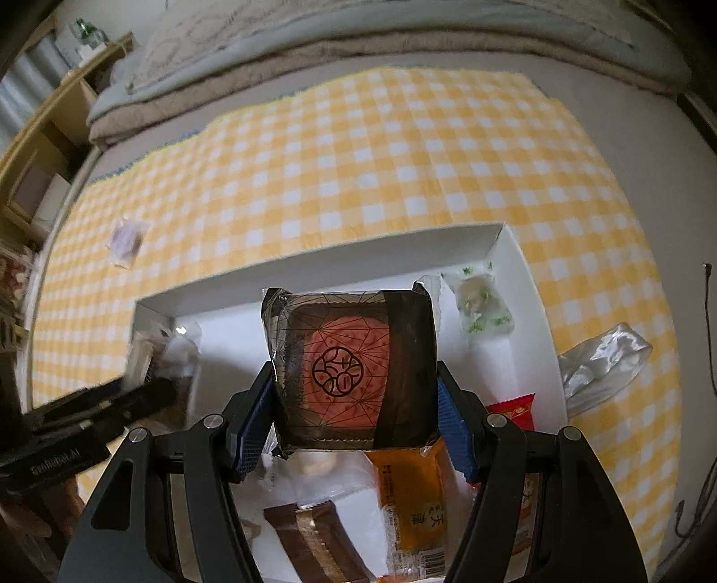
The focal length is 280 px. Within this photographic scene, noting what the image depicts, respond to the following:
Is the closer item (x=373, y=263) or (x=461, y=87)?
(x=373, y=263)

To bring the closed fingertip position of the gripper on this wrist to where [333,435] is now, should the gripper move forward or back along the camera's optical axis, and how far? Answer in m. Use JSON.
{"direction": "back", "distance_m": 0.037}

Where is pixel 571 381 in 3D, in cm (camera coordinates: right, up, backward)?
(15.9, -6.2, -14.5)

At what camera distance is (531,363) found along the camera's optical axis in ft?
0.482

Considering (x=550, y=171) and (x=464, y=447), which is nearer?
(x=464, y=447)

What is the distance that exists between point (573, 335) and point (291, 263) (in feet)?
0.726

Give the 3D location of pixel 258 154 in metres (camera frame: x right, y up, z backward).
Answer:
(-0.110, 0.167, -0.285)

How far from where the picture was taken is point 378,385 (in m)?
0.095

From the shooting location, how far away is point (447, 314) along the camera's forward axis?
18.9cm

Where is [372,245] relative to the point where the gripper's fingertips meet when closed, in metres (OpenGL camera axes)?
(0.012, 0.068, -0.046)

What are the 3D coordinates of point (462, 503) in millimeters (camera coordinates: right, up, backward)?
(74, -139, -134)

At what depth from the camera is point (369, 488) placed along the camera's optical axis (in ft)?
0.505

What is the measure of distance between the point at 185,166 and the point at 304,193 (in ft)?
0.763

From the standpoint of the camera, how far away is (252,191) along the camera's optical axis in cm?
26.7

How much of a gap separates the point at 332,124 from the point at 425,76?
15.9 centimetres

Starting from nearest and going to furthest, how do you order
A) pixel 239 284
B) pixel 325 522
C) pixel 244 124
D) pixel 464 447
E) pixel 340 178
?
pixel 464 447 → pixel 325 522 → pixel 239 284 → pixel 340 178 → pixel 244 124

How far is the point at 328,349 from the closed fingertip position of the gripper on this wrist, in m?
0.035

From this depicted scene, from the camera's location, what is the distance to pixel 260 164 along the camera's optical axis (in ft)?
0.913

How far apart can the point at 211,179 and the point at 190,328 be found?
188mm

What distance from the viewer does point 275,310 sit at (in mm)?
109

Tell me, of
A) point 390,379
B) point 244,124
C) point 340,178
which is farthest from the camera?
point 244,124

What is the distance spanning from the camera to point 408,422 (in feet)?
0.304

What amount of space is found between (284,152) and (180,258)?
0.545 ft

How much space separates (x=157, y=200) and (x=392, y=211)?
337 mm

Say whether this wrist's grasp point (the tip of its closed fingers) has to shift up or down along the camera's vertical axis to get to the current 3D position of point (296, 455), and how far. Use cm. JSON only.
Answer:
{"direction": "down", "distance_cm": 7.5}

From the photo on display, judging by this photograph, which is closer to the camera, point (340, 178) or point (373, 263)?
point (373, 263)

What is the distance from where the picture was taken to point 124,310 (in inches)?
10.13
